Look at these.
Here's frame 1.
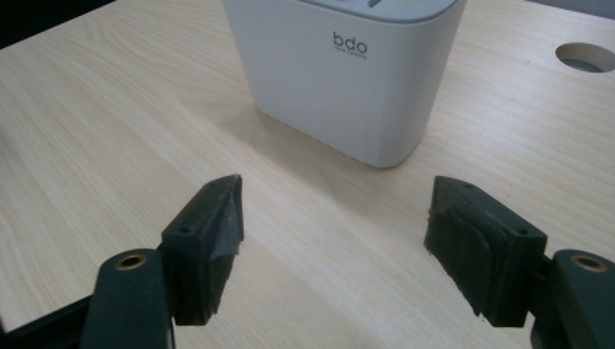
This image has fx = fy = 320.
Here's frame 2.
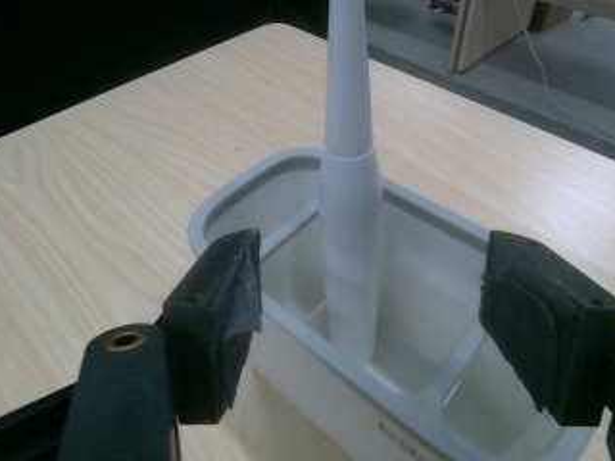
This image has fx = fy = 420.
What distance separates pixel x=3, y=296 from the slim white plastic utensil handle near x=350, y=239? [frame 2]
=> That's roughly 26.0 cm.
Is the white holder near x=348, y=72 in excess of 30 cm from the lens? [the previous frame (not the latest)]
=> Nope
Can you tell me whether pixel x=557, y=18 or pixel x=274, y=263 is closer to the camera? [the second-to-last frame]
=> Pixel x=274, y=263, I think.
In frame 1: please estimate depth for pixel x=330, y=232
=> Looks like 20.4 cm.
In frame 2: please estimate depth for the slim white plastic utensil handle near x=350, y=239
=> It's about 15.1 cm away.
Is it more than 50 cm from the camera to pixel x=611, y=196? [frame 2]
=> Nope
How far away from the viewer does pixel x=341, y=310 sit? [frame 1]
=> Close to 17.5 cm.
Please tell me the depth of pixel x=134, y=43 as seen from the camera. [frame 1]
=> I'd say 37.2 cm.
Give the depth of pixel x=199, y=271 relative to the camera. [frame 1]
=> Looks like 6.7 cm.
